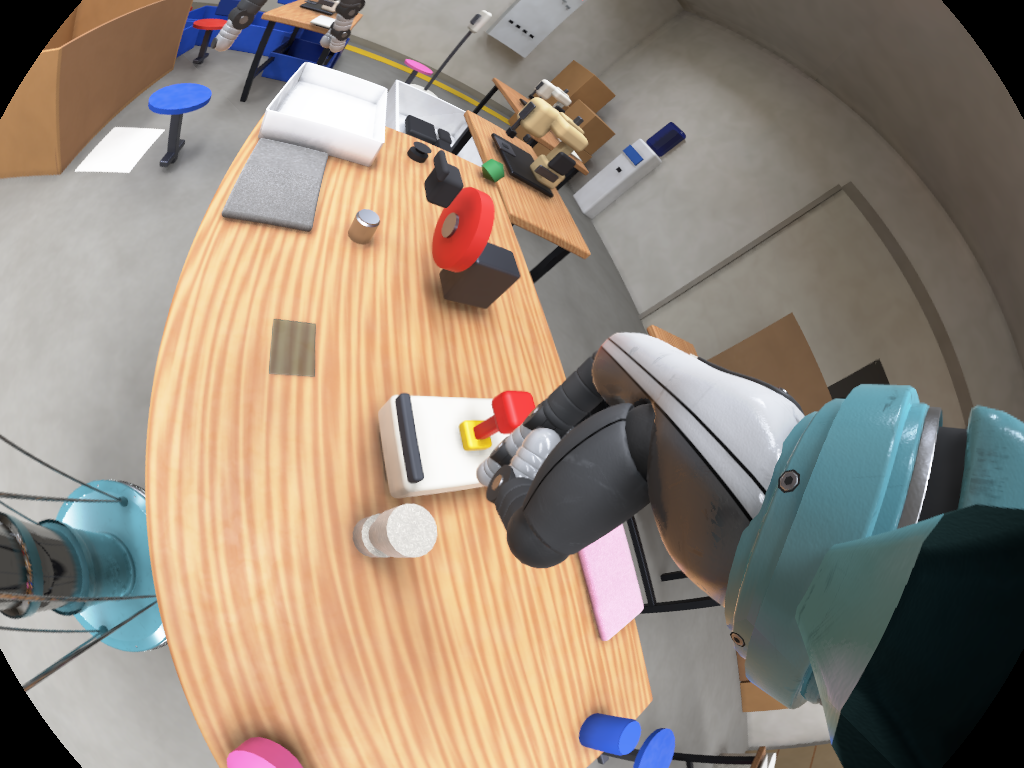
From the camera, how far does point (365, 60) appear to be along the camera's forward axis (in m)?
2.83

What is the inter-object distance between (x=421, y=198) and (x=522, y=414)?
75.5 centimetres

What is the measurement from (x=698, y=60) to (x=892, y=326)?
14.769 feet

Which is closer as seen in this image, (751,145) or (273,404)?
(273,404)

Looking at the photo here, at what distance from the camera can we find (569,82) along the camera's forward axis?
3.77m

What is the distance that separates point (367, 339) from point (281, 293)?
0.590 ft

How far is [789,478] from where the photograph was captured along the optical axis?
0.04m

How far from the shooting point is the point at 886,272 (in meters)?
1.76

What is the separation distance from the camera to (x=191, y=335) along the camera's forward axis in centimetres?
35.8

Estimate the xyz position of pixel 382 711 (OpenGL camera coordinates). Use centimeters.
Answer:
(-18.0, -45.6, -30.5)

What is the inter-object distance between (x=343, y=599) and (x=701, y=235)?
4.34 meters

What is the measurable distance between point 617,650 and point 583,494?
818mm

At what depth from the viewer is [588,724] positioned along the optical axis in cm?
45.1

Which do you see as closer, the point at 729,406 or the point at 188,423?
the point at 729,406

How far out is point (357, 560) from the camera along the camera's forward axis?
40.7cm

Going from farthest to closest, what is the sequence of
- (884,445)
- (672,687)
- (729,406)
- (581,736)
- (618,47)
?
(618,47)
(672,687)
(581,736)
(729,406)
(884,445)

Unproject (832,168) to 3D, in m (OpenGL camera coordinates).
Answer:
(3.433, 2.308, -2.044)

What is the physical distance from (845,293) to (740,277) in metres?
1.18

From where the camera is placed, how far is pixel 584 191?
4.39 meters

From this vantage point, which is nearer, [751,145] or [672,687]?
[672,687]

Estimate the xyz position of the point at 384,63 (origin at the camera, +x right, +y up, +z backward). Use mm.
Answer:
(-1763, 4432, -3109)

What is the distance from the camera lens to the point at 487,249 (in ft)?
2.19

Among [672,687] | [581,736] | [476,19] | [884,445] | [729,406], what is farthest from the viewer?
[476,19]
